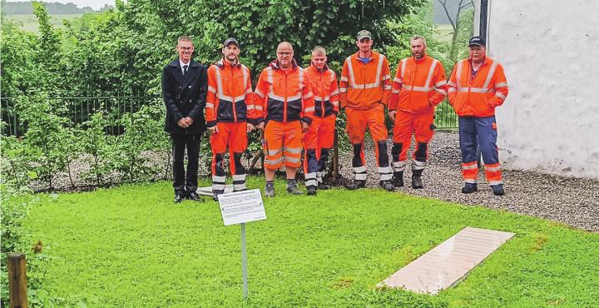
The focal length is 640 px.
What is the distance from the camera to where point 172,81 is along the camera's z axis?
8.42m

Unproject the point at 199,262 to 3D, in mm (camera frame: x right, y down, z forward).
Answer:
(-954, 1033, 6062)

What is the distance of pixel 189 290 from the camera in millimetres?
5363

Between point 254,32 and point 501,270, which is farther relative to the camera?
point 254,32

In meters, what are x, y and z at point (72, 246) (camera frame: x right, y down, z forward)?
(-2.36, 0.96, 6.62)

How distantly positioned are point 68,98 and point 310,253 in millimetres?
5578

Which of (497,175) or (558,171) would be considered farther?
(558,171)

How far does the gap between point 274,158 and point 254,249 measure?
8.43 feet

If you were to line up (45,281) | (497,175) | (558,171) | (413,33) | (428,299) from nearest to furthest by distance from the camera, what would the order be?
(45,281)
(428,299)
(497,175)
(558,171)
(413,33)

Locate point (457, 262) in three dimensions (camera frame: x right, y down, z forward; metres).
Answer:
(1.50, 1.03, 6.03)

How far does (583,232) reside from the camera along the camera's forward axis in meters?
7.13

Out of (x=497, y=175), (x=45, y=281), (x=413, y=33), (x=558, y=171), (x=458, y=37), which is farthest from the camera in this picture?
(x=458, y=37)

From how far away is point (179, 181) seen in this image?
345 inches

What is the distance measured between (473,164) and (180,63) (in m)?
4.37

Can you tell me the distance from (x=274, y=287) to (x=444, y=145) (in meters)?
10.6

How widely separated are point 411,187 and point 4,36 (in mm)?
10628

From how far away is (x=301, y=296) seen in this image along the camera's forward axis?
515 centimetres

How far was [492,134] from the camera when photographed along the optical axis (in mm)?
8891

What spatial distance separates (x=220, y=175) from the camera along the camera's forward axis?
875 centimetres

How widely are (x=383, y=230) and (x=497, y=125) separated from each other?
510 cm

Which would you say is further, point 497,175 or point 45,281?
point 497,175

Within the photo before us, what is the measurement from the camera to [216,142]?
8.62m

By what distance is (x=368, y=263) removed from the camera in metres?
6.03
